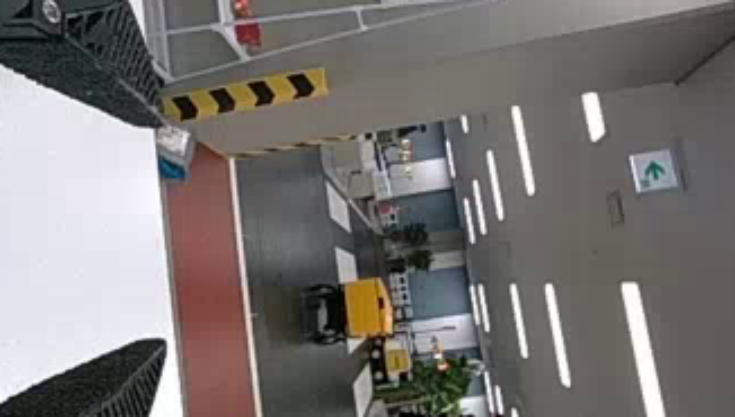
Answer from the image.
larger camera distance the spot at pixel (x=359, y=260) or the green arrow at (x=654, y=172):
The spot at pixel (x=359, y=260)
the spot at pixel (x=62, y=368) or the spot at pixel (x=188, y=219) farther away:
The spot at pixel (x=188, y=219)
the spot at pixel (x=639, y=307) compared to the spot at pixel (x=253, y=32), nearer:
The spot at pixel (x=253, y=32)
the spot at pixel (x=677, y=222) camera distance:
3.1m
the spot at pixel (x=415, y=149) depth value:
11.3m
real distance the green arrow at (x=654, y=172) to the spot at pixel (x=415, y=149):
8.5m
